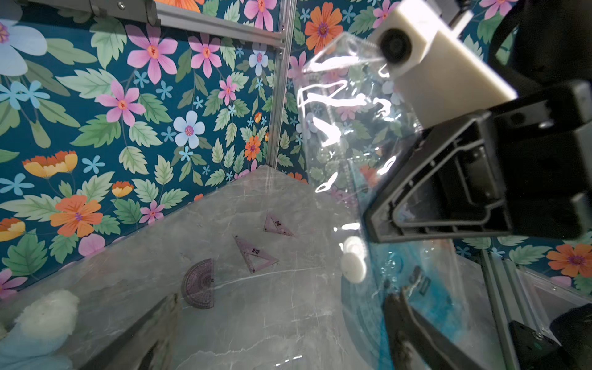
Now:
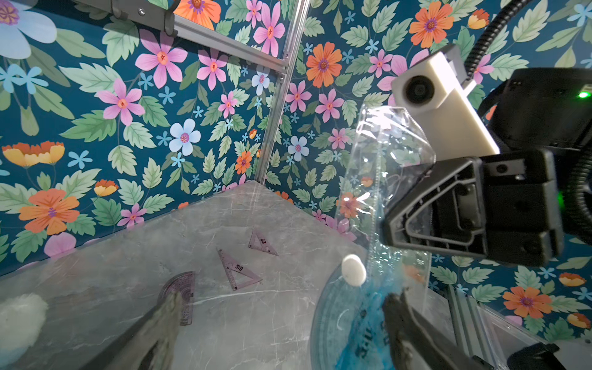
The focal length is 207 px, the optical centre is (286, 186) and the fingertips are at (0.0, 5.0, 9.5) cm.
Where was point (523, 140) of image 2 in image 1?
[558, 69]
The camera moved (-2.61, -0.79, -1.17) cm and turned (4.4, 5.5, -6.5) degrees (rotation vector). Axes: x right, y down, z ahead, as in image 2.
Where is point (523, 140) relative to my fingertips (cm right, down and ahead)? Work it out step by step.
Match in image 1: (558, 69)
Lens distortion: small, but non-square pixels can throw off triangulation
Depth ≈ 16.5 cm
Right of the camera ≈ 19.0 cm
Down from the camera ≈ -3.4 cm
From the fingertips = (right, down, depth) − fingertips = (19.0, -3.4, 16.5) − (0.0, 5.0, 9.5) = (19.0, -8.4, 7.0) cm
Between the fingers? no
